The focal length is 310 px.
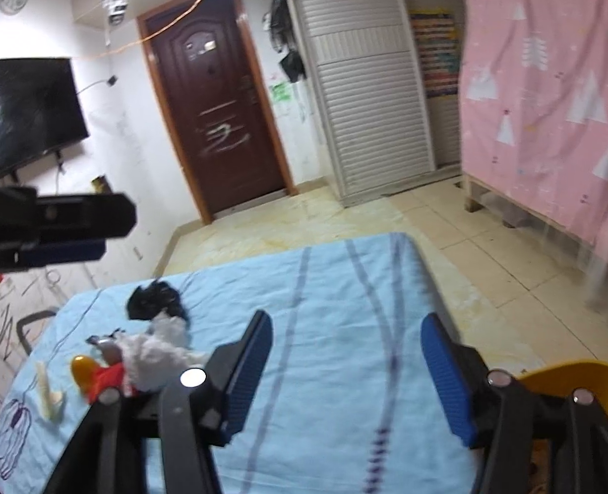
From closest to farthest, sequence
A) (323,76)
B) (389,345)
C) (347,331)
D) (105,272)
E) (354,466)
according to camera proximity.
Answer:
(354,466) < (389,345) < (347,331) < (105,272) < (323,76)

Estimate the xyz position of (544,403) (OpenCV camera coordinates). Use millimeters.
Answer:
(64, 44, 56)

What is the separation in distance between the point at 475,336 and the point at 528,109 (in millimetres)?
986

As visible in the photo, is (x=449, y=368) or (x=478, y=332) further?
(x=478, y=332)

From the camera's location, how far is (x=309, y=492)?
129 millimetres

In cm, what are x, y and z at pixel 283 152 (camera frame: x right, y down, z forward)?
(-18.5, -79.0, 248.6)

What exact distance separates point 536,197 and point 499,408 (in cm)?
138.2

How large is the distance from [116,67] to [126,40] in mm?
243

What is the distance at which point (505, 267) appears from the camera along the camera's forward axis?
3.882 ft

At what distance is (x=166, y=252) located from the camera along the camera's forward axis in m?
2.319

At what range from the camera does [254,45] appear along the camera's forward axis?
2.032m

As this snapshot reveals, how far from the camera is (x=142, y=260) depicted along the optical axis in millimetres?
1918

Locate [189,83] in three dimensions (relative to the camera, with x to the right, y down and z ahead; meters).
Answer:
(-1.011, -1.358, 2.185)

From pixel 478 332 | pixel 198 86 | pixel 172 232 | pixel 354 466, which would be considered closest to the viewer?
pixel 354 466

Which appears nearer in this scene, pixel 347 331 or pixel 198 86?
pixel 347 331

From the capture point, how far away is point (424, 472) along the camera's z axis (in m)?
0.120

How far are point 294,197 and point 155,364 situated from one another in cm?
246.4

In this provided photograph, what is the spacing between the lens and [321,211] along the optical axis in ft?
7.368

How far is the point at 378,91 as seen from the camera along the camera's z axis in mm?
1780

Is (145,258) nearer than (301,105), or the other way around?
(145,258)

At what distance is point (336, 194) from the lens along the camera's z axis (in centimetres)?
221.8

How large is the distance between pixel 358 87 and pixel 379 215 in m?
0.857

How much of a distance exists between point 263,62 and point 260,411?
2512 mm
